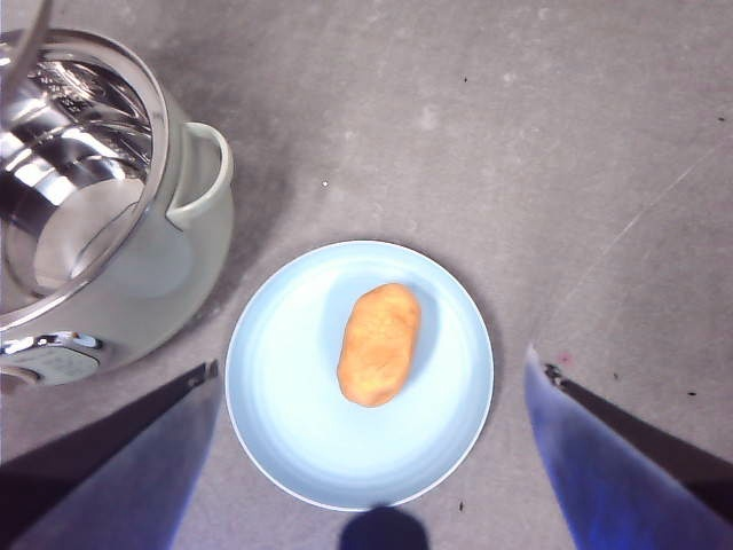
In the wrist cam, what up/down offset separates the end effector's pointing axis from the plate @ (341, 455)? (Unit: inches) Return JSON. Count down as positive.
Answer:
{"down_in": 7.5}
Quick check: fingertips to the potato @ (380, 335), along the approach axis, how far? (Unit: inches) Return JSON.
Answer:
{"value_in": 7.9}
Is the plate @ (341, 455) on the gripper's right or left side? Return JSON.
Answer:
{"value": "left"}
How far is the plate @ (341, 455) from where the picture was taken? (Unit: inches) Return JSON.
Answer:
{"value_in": 15.1}
